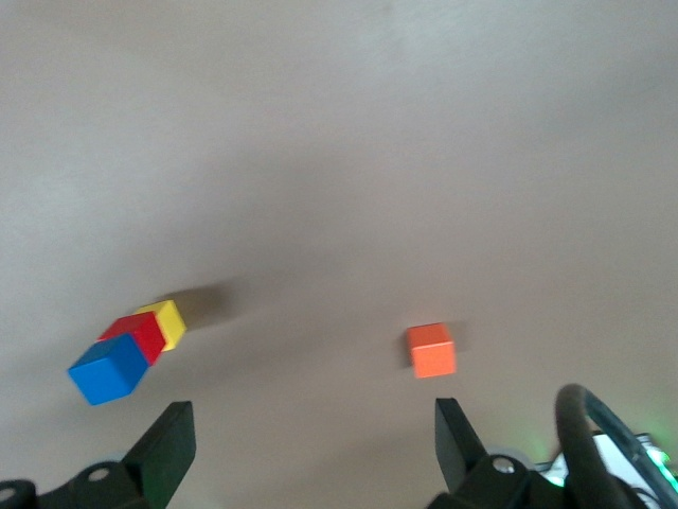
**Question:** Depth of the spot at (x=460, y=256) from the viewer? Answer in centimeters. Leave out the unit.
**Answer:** 53.4

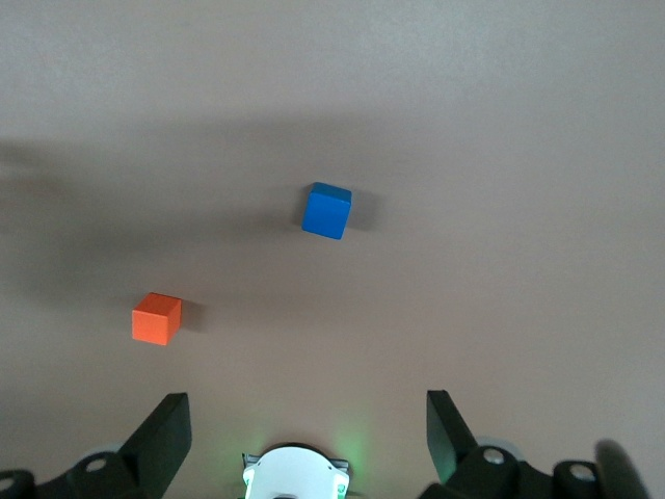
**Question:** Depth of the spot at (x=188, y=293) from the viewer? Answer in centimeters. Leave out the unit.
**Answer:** 58.6

